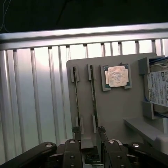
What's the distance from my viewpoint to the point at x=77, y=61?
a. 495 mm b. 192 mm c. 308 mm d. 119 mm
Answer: c
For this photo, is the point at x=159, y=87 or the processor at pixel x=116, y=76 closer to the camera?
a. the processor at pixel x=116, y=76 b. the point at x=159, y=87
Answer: b
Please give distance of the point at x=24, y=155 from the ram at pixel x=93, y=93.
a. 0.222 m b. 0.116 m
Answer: a
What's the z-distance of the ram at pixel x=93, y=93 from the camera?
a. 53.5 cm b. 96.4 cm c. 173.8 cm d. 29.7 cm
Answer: d
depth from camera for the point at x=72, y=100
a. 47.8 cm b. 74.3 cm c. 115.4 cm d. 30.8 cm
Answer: d
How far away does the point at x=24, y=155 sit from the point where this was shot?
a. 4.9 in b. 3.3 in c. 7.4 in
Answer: b
